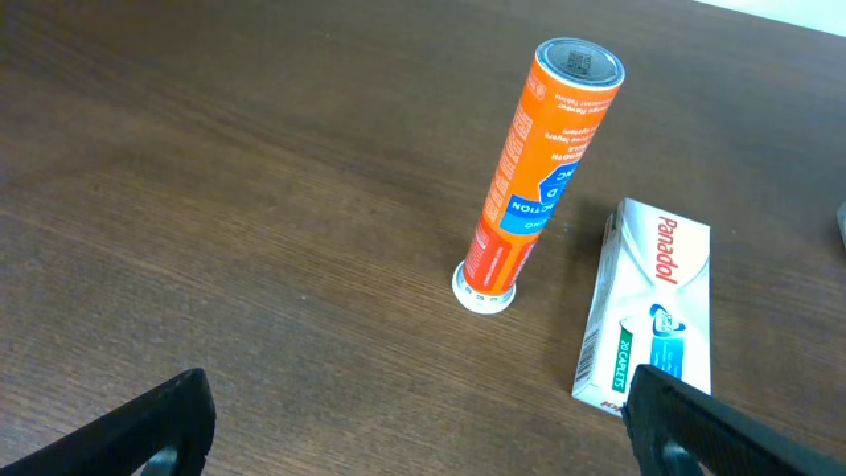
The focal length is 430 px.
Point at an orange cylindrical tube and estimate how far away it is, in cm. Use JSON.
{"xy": [576, 73], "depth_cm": 12.8}
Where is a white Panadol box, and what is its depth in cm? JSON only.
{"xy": [648, 321], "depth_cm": 20.6}
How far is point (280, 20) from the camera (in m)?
0.381
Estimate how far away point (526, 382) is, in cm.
21.1
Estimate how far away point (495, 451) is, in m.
0.191
